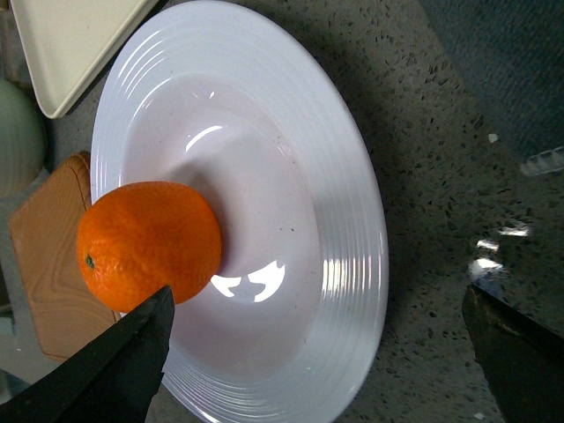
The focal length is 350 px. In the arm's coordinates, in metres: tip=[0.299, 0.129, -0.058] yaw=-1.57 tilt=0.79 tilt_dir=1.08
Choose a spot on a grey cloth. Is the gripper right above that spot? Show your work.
Grey cloth: at (504, 46)
Going straight down, the gripper lands at: (361, 270)
Error right in the image ≈ 0.032 m
Error up in the image ≈ 0.072 m
Image right, in the arm's axes = (cos(yaw), sin(yaw)) = (cos(-1.57), sin(-1.57)) = (0.001, -1.000)
Image up, in the arm's axes = (-sin(yaw), cos(yaw)) = (1.000, 0.001)
Move = error right × image right + error up × image up = 0.032 × (0.001, -1.000) + 0.072 × (1.000, 0.001) = (0.072, -0.032) m
New position = tip + move = (0.299, 0.129) + (0.072, -0.032) = (0.371, 0.097) m
Length of the move = √(0.072² + (-0.032)²) = 0.079 m
Lined up (within 0.02 m)? 0.079 ≥ 0.02, so no
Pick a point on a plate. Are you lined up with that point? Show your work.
Plate: at (218, 106)
Going straight down, the gripper lands at: (361, 270)
Error right in the image ≈ -0.092 m
Error up in the image ≈ 0.062 m
Image right, in the arm's axes = (cos(yaw), sin(yaw)) = (cos(-1.57), sin(-1.57)) = (0.001, -1.000)
Image up, in the arm's axes = (-sin(yaw), cos(yaw)) = (1.000, 0.001)
Move = error right × image right + error up × image up = -0.092 × (0.001, -1.000) + 0.062 × (1.000, 0.001) = (0.062, 0.092) m
New position = tip + move = (0.299, 0.129) + (0.062, 0.092) = (0.361, 0.221) m
Length of the move = √(0.062² + 0.092²) = 0.111 m
Lined up (within 0.02 m)? 0.111 ≥ 0.02, so no
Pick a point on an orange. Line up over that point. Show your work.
Orange: at (150, 235)
Going straight down, the gripper lands at: (361, 270)
Error right in the image ≈ -0.096 m
Error up in the image ≈ 0.000 m
Image right, in the arm's axes = (cos(yaw), sin(yaw)) = (cos(-1.57), sin(-1.57)) = (0.001, -1.000)
Image up, in the arm's axes = (-sin(yaw), cos(yaw)) = (1.000, 0.001)
Move = error right × image right + error up × image up = -0.096 × (0.001, -1.000) + 0.000 × (1.000, 0.001) = (0.000, 0.096) m
New position = tip + move = (0.299, 0.129) + (0.000, 0.096) = (0.299, 0.225) m
Length of the move = √(0.000² + 0.096²) = 0.096 m
Lined up before moving (within 0.02 m)? 0.096 ≥ 0.02, so no
